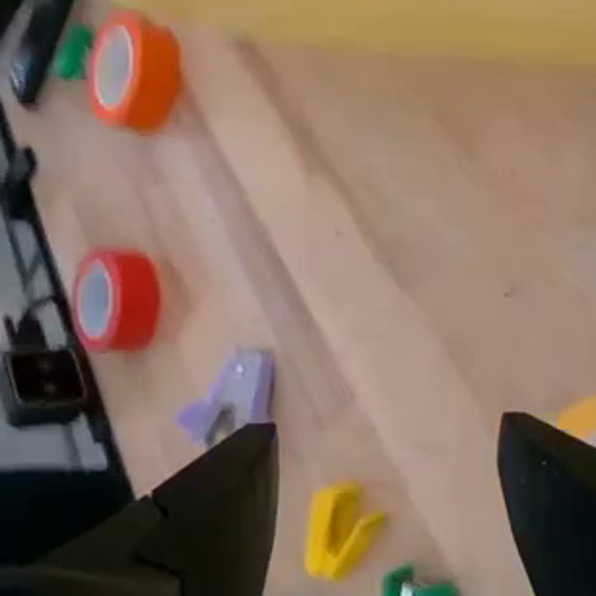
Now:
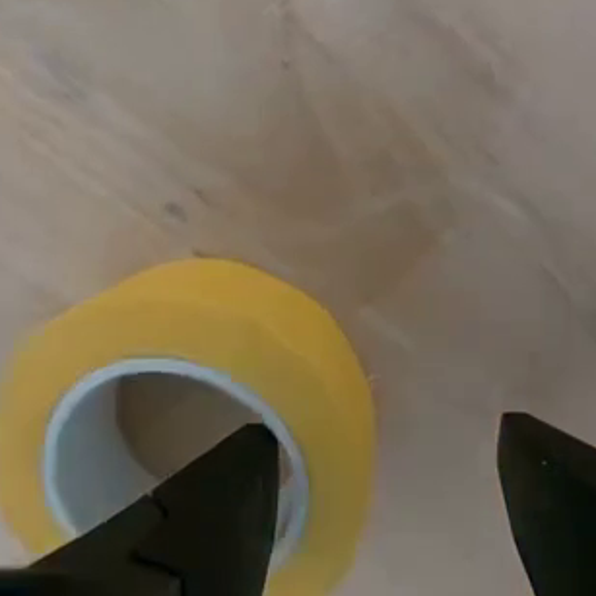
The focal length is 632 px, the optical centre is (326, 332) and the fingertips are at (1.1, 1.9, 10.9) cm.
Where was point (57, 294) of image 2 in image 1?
[572, 393]
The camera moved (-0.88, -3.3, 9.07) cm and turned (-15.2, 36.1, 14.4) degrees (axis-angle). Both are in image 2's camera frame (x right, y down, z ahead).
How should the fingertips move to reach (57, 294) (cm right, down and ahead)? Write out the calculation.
Match in image 1: (572, 393)
Lens distortion: small
With the camera's turn undone = (572, 393) rotated by (15.2, -36.1, -14.4) degrees = (146, 210)
Shift in x = 146 - 57 = 89 px
Pixels from centre = 146 - 326 = -180 px
Depth = (focal length * move right - pixels from centre * move ahead) / shift = (632 * (-0.88) - (-180) * 9.07) / 89 = (-556.16 - (-1632.6)) / 89 = 1076.44 / 89 = 12.1 cm
Right of the camera = (x - centre x) * depth / focal length = (57 - 326) * 12.1 / 632 = -5.2 cm
Down from the camera = (y - centre y) * depth / focal length = (294 - 332) * 12.1 / 632 = -0.7 cm
Offset = (right, down, depth) - fingertips = (-5.2, -0.7, 12.1) - (1.1, 1.9, 10.9) = (-6.3, -2.6, 1.2) cm
Between the fingers? no
